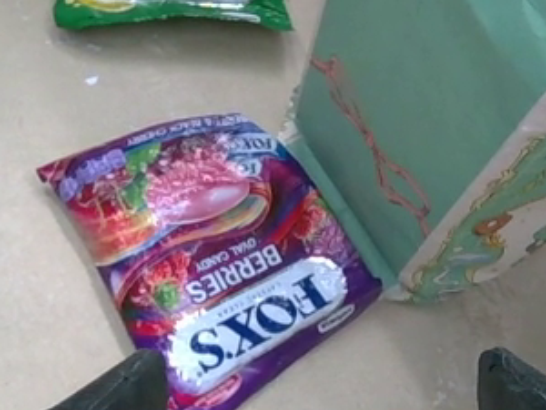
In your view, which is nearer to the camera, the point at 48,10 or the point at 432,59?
the point at 432,59

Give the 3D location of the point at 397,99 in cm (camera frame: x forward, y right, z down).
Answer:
(28.8, 5.0, -4.1)

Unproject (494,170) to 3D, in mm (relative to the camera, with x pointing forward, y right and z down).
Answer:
(252, 79, -12)

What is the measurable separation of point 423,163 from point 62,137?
21.4 cm

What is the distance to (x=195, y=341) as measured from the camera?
35.3cm

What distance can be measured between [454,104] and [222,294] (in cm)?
16.1

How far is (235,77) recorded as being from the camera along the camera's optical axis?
0.45 m

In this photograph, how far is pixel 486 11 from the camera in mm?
217

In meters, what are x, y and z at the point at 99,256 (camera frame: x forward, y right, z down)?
(0.369, -0.088, 0.027)

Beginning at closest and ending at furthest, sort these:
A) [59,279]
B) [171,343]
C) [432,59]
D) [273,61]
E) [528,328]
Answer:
[432,59] < [171,343] < [59,279] < [528,328] < [273,61]

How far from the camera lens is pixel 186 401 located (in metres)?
0.35

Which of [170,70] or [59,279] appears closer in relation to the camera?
[59,279]

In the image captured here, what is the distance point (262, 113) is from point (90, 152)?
10.9 centimetres

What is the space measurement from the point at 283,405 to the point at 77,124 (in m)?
0.19

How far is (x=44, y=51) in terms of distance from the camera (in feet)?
1.41

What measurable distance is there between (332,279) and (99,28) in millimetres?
205

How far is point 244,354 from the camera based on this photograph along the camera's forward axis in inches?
14.02

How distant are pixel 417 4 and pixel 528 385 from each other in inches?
6.53

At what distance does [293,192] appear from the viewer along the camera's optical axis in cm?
38.7

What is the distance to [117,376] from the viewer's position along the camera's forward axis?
12.7cm

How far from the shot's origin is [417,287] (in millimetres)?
384

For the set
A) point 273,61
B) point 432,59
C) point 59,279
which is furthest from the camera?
point 273,61

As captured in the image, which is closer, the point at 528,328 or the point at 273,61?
the point at 528,328
